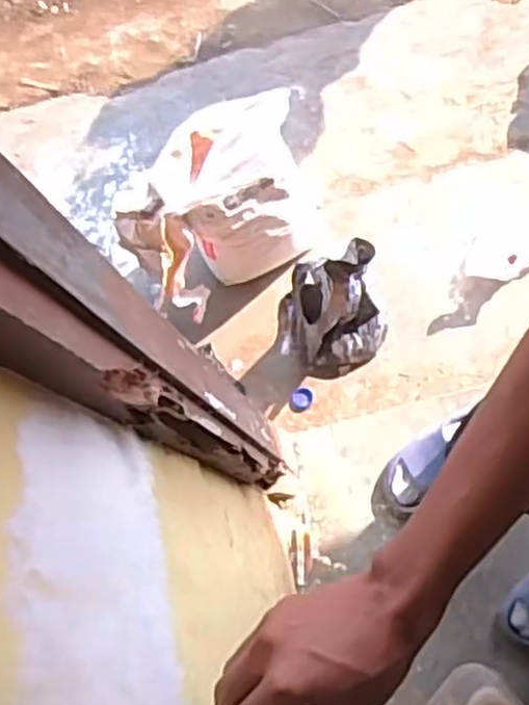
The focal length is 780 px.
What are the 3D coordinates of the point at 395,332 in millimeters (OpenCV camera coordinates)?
(260, -41, 1522)

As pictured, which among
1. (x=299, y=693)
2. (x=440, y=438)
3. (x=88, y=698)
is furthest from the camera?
(x=440, y=438)

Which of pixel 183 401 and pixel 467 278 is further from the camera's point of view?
pixel 467 278

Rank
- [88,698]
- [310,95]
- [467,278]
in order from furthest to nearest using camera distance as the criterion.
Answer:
[310,95] → [467,278] → [88,698]

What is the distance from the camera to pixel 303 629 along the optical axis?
0.459 meters

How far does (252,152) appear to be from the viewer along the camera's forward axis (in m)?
1.330

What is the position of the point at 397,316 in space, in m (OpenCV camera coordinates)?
(0.265, -0.072, 1.529)

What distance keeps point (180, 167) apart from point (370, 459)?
0.625 metres

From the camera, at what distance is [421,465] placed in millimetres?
1342

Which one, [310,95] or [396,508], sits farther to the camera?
[310,95]

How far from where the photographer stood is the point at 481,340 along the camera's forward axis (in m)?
1.491

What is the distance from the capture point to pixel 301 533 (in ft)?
4.650

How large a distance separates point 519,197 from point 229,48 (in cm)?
73.3

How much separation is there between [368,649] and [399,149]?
4.430ft

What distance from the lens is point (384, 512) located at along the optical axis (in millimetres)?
1390

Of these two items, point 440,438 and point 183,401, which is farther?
point 440,438

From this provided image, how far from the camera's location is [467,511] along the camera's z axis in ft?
1.408

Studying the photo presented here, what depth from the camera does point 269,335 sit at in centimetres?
158.6

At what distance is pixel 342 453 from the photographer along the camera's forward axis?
4.705ft

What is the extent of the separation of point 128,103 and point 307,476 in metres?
0.909

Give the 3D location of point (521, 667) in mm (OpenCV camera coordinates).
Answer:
(426, 519, 1289)

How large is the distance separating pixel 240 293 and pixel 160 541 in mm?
899

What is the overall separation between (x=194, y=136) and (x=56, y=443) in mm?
953
